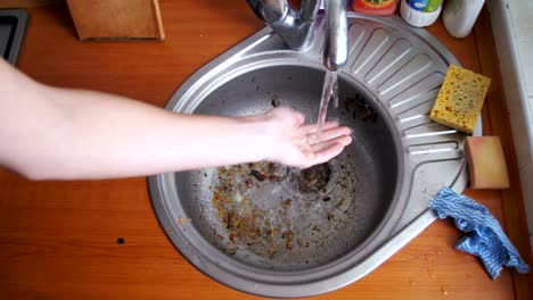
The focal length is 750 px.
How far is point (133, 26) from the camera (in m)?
1.347
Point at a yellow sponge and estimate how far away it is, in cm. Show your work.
Pixel: (460, 99)
Edge pixels: (450, 126), (470, 71)
Span in the image = sqrt((470 - 450)^2 + (126 - 71)^2) = 59 px
Actual span: about 9.8 cm
Depth = focal length * actual span / span in the image = 750 * 9.8 / 59 = 124.6 cm
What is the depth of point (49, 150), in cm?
97.7
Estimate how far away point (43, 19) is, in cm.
141.4
